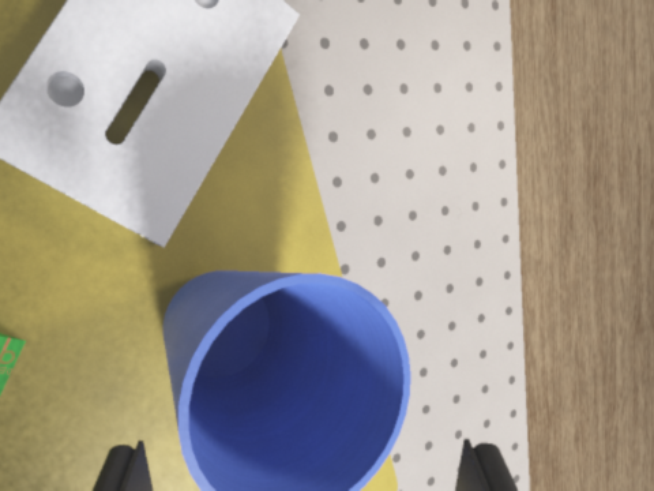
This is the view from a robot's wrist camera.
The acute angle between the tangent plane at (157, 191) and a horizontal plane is 0°.
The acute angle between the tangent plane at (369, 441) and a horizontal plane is 83°.
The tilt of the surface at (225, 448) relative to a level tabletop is 83°.
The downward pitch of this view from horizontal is 62°.
